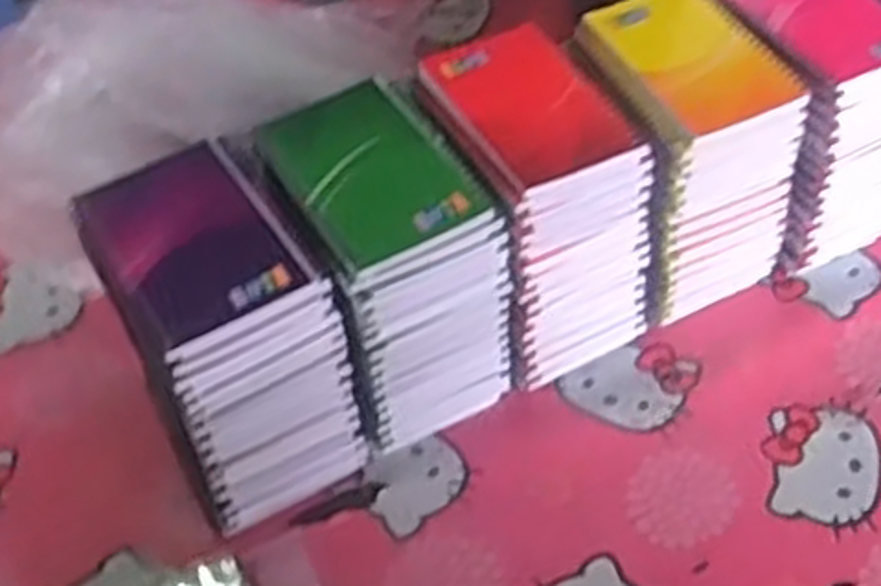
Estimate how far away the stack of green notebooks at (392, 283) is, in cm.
71.2
